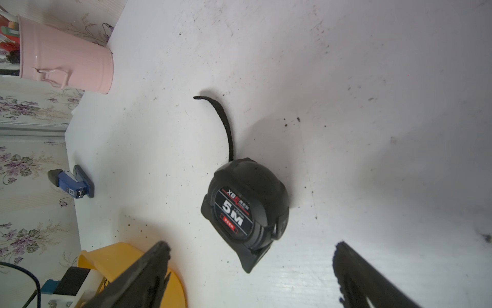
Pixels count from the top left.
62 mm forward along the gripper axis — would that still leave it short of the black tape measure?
Nope.
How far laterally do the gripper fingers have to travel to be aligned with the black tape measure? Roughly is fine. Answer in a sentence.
I'd say 2 mm left.
